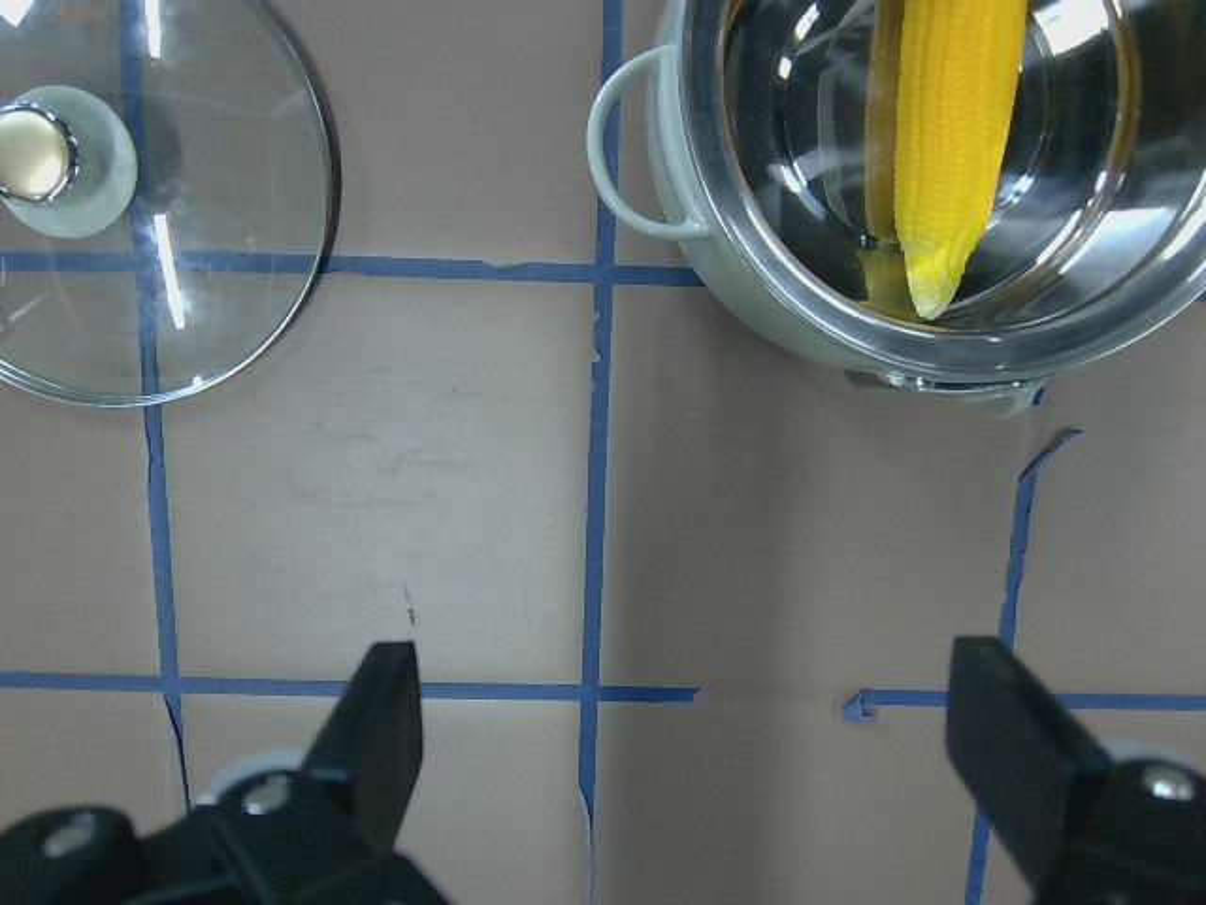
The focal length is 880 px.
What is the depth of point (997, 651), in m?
0.14
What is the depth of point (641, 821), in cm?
52.2
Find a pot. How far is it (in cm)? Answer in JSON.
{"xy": [1090, 255], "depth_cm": 38.4}
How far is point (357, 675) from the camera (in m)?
0.13
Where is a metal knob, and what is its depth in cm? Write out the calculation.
Position in the image: (40, 161)
Endpoints: (38, 108), (38, 200)
Size in the image = 200 - 108 = 92 px
Actual size ≈ 3.9 cm
Depth = focal length * actual size / size in the image = 880 * 3.9 / 92 = 37.3 cm
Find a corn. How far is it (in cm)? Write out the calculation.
Position in the image: (961, 46)
Endpoints: (896, 153), (1001, 162)
Size in the image = sqrt((1001 - 896)^2 + (162 - 153)^2) = 105 px
Actual size ≈ 4.3 cm
Depth = focal length * actual size / size in the image = 880 * 4.3 / 105 = 36.0 cm
